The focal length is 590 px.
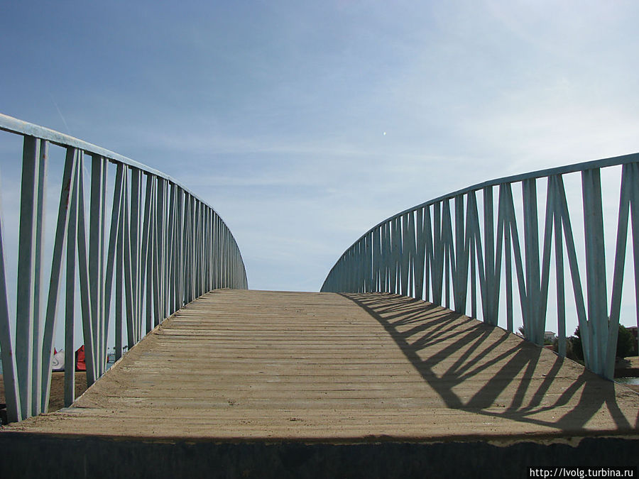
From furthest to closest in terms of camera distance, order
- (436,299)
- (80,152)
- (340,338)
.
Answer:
(436,299) > (340,338) > (80,152)

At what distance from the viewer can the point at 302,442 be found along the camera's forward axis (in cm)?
274

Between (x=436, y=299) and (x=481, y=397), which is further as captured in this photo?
(x=436, y=299)

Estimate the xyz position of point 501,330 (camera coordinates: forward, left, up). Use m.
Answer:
(6.16, -1.89, -0.94)

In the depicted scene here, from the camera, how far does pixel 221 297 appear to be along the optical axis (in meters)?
9.08

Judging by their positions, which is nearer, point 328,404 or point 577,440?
point 577,440

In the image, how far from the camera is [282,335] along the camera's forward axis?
612 cm

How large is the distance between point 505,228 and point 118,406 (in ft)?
13.3

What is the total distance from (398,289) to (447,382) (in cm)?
663

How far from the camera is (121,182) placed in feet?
15.9

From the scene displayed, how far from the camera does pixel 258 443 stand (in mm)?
2734

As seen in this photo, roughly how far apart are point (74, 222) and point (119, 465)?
5.75ft

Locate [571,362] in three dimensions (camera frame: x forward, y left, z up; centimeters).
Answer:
(476, -202, -99)

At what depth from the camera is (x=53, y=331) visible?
11.3 ft

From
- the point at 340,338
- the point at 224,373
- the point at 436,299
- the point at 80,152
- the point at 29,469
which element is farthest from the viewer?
the point at 436,299

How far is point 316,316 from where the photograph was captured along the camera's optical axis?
737 cm

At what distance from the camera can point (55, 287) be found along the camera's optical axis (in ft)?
11.6

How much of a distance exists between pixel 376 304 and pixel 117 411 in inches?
229

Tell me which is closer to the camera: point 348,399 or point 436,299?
point 348,399

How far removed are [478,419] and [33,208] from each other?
2.71 meters

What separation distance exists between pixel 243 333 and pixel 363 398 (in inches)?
91.0

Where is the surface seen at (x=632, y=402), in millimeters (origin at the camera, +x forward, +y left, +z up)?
(3766, -1990, -1032)

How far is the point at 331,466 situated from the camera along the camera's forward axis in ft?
8.95
